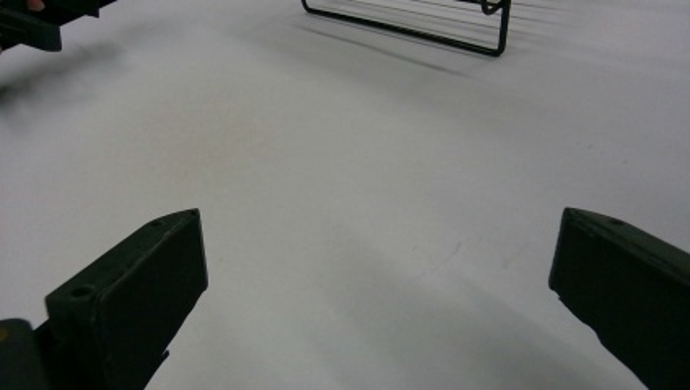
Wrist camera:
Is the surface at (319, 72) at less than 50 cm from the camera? yes
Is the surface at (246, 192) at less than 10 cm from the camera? no
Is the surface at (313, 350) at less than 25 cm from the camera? yes
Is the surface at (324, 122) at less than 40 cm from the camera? yes
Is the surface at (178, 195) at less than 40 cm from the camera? yes
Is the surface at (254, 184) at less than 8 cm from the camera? no
